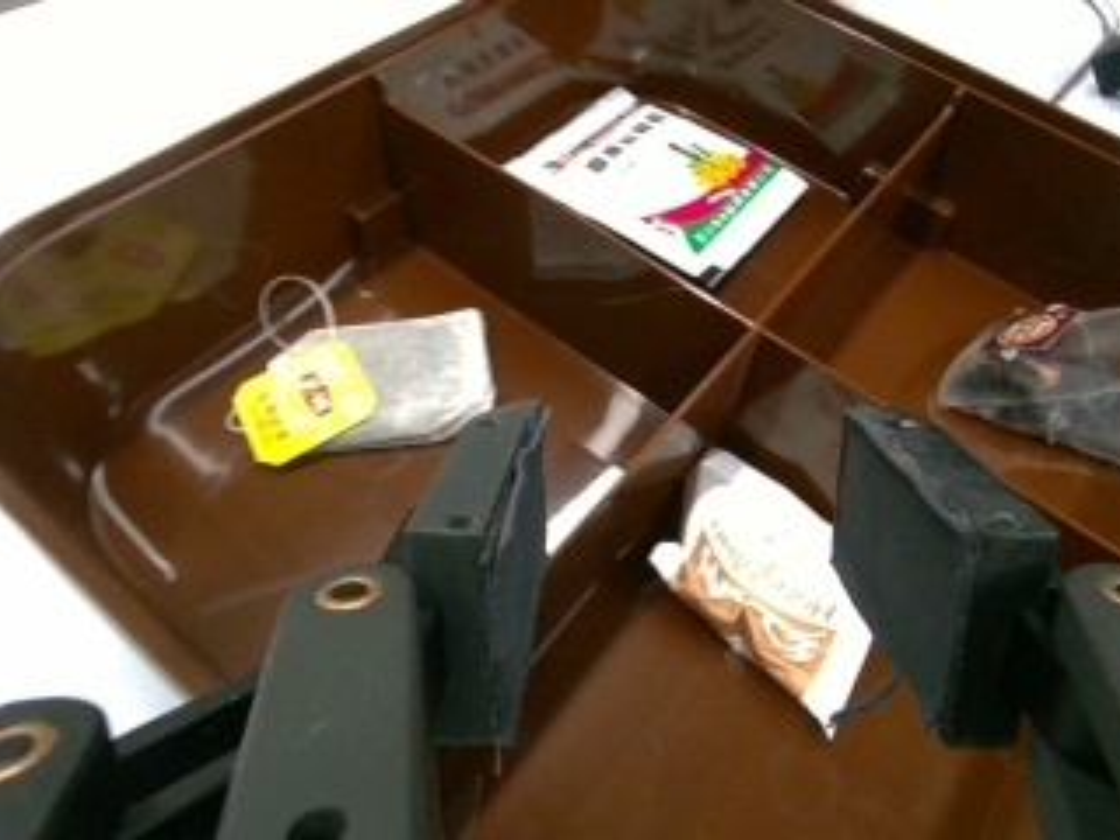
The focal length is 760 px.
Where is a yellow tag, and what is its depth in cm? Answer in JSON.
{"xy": [302, 400], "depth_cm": 19.6}
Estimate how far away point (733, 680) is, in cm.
17.6
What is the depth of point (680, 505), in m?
0.197
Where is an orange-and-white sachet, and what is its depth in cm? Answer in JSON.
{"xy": [761, 593], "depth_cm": 17.8}
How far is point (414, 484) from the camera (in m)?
0.193
